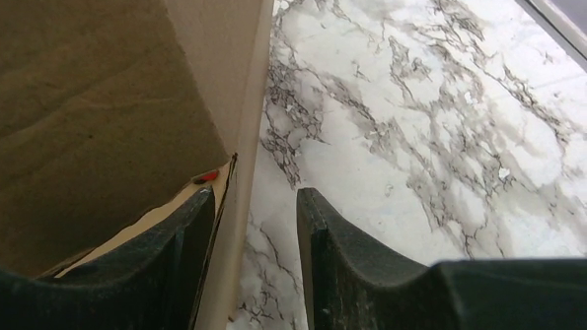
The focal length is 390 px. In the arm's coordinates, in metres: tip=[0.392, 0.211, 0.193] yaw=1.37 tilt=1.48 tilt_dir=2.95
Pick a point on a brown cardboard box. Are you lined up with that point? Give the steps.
Brown cardboard box: pixel (111, 31)
Spot straight below the gripper: (275, 300)
Offset right in the picture: about -0.026 m
Offset up in the picture: about 0.004 m
Picture right, in the arm's axes = (cos(yaw), sin(yaw)) = (cos(1.37), sin(1.37)) = (0.199, 0.980)
Picture up, in the arm's axes = (-sin(yaw), cos(yaw)) = (-0.980, 0.199)
Move = offset right * picture right + offset up * picture up = -0.026 * (0.199, 0.980) + 0.004 * (-0.980, 0.199) = (-0.009, -0.025) m
Goal = tip + move = (0.392, 0.211) + (-0.009, -0.025) = (0.383, 0.186) m
Length of the move = sqrt((-0.009)^2 + (-0.025)^2) = 0.027 m
Lined up (within 0.02 m)? 0.027 >= 0.02, so no
